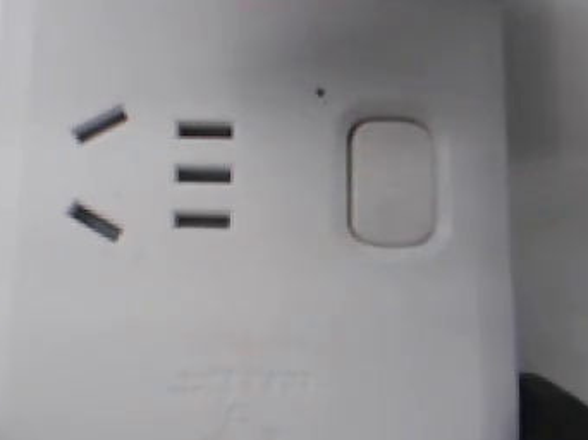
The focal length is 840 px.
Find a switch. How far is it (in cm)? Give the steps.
Position in the image: (394, 191)
Edges: (392, 121), (392, 246)
Apparent size = 246 − 121 = 125 px
Physical size ≈ 1.7 cm
Depth = focal length × physical size / apparent size = 840 × 1.7 / 125 = 11.4 cm
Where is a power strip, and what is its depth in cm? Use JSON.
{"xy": [245, 368], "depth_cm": 10.4}
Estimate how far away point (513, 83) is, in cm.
14.6
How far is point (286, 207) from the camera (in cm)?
11.0
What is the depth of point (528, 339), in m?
0.137
